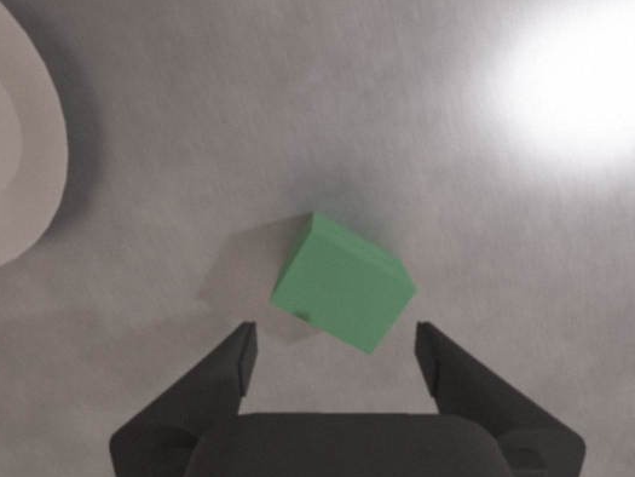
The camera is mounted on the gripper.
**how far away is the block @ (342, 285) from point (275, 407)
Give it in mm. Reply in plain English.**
The direct distance between point (275, 407) and the block @ (342, 285) works out to 129 millimeters.

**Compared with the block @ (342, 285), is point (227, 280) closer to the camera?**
Nope.

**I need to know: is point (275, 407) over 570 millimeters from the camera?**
Nope.

